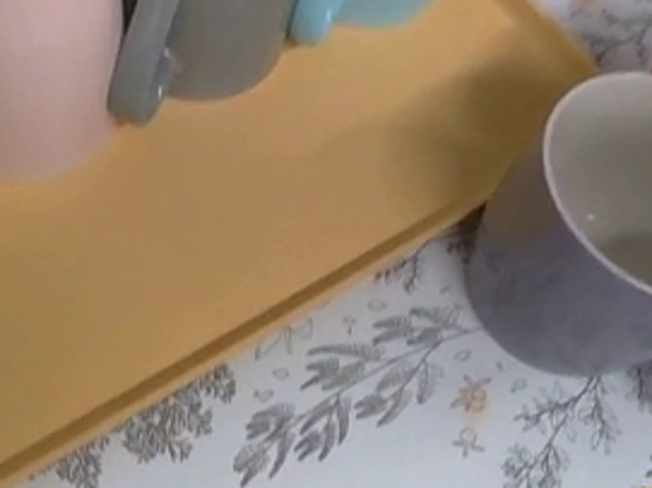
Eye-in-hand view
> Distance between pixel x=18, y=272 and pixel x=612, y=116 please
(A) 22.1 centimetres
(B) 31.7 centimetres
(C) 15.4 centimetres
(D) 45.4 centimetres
(A)
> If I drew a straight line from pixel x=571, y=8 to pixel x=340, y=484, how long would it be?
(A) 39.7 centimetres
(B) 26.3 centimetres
(B)
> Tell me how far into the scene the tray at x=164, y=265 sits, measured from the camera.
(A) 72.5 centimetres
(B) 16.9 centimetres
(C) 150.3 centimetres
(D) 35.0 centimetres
(D)
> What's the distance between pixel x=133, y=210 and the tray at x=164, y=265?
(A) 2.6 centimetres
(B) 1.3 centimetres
(A)
